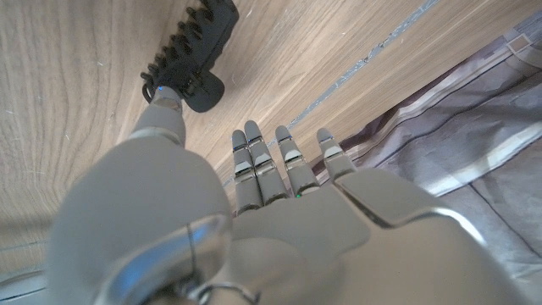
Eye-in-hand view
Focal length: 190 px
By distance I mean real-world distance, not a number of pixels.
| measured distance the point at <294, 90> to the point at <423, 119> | 374 mm |
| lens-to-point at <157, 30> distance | 151 mm |
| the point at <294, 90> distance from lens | 278 mm |
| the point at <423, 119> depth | 451 mm |
